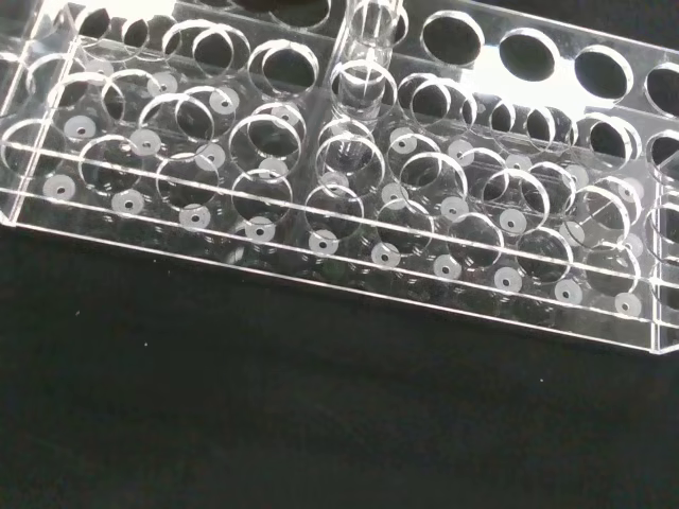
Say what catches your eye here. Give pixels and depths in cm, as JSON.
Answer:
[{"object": "tube", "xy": [366, 64], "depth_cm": 20.5}]

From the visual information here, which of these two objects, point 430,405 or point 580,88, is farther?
point 430,405

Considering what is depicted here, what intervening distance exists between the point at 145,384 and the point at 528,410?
0.450 ft

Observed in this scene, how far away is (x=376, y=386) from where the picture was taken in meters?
0.234

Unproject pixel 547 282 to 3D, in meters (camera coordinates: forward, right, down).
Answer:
(0.249, 0.078, 0.010)

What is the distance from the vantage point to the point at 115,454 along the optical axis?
21.4 cm

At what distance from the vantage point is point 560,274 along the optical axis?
0.823 feet

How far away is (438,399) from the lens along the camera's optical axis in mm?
236

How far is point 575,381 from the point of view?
0.246 metres

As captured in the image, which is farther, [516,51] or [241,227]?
[241,227]

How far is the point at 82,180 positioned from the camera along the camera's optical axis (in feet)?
0.762

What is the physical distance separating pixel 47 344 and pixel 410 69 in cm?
15.1

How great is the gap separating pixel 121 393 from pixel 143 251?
0.166 ft

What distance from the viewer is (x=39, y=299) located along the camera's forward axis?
0.739 feet

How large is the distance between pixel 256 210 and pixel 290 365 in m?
0.058

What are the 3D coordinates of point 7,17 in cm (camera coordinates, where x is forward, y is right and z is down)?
(19.8, -10.2, -7.3)

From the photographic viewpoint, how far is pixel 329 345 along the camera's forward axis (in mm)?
236

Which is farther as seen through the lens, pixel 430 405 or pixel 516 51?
pixel 430 405
